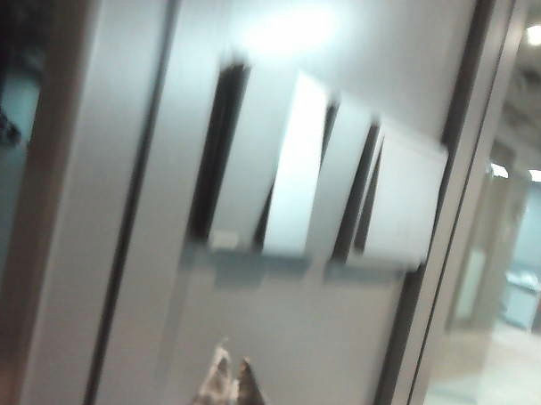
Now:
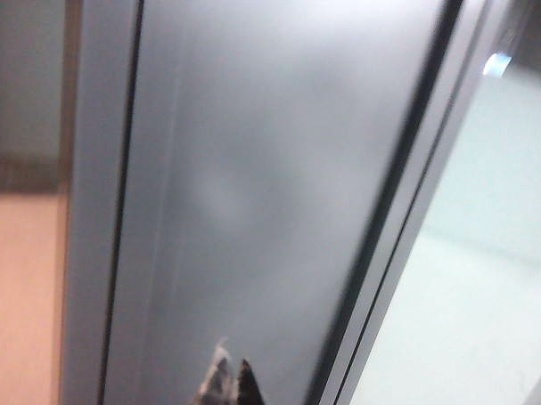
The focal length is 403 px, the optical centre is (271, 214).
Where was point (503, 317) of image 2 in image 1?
out of view
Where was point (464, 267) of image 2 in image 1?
out of view
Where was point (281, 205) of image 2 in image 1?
out of view
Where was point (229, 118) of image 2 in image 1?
out of view
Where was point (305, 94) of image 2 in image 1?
out of view
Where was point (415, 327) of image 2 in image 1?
out of view
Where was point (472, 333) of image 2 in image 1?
out of view
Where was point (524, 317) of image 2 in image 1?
out of view
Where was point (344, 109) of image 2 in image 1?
out of view
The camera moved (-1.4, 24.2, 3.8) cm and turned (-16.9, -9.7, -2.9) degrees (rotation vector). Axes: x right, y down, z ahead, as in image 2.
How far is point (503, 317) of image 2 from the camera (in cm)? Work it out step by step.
In image 1: out of view, so can't triangulate
Estimated depth ≈ 63.4 cm
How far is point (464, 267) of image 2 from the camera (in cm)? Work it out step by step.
In image 1: out of view, so can't triangulate
Estimated depth ≈ 57.4 cm
